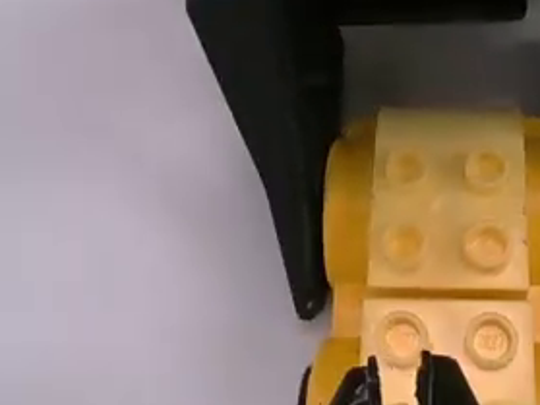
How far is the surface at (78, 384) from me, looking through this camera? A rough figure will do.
0.20 metres
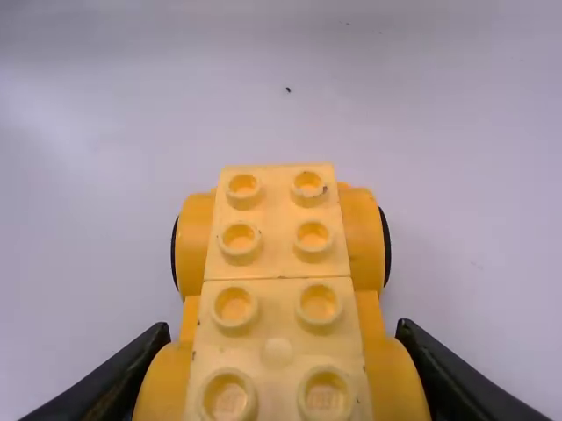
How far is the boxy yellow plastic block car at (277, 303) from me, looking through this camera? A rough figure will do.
0.07 metres
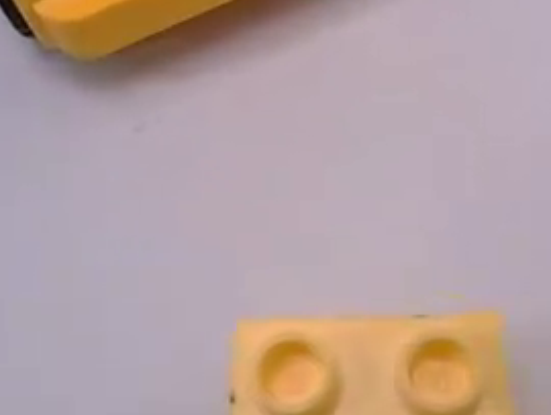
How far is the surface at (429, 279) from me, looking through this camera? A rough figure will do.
0.11 metres
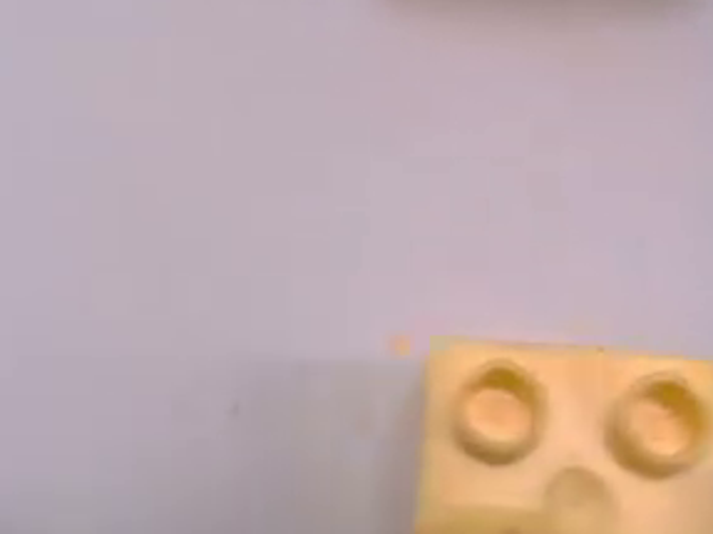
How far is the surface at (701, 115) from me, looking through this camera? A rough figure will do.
0.13 metres
